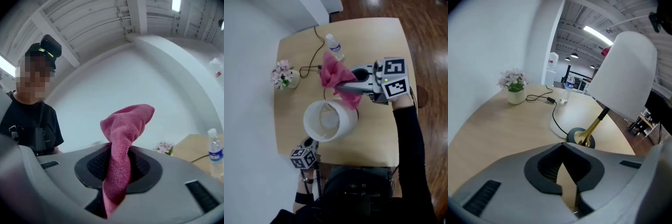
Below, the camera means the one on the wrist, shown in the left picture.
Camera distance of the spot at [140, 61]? Somewhere near 908 millimeters.
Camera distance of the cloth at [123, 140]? Somewhere near 84 millimeters.
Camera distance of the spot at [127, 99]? Somewhere near 811 millimeters.
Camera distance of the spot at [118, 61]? Somewhere near 1057 millimeters.
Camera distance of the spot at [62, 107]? Somewhere near 1197 millimeters.
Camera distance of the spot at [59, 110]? Somewhere near 1229 millimeters.
